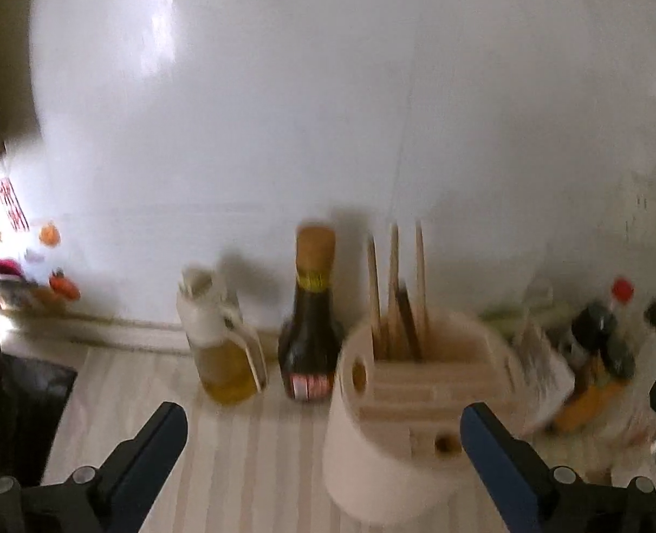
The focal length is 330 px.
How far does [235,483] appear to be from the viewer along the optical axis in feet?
0.988

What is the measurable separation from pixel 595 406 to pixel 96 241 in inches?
24.70

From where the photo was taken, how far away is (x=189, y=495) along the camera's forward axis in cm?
28.1

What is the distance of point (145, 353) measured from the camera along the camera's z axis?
1.387 feet

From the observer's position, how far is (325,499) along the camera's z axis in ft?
0.973

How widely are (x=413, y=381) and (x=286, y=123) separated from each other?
215 millimetres

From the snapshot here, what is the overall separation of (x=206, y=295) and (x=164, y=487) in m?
0.235

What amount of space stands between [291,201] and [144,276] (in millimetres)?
209

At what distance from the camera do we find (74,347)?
0.414 metres

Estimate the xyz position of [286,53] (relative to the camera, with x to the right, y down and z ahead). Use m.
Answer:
(-0.029, -0.161, 0.211)

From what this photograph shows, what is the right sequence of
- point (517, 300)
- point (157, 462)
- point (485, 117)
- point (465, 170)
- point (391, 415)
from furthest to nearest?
1. point (517, 300)
2. point (465, 170)
3. point (485, 117)
4. point (391, 415)
5. point (157, 462)

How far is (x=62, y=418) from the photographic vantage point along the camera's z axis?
320 millimetres

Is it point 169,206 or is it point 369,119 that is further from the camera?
point 169,206

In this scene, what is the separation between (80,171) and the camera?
0.857ft

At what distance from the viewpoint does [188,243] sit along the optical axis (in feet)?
1.069

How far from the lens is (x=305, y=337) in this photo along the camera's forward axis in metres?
0.314

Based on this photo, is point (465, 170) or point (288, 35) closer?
point (288, 35)

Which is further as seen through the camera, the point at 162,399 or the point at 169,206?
the point at 162,399

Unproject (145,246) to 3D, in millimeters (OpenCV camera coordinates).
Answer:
(-200, -28, 327)

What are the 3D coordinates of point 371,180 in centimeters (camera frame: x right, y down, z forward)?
(3.8, -7.5, 28.1)

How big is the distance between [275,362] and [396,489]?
0.899 feet

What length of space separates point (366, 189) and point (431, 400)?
0.598ft

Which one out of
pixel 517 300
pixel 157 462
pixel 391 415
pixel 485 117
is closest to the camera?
pixel 157 462
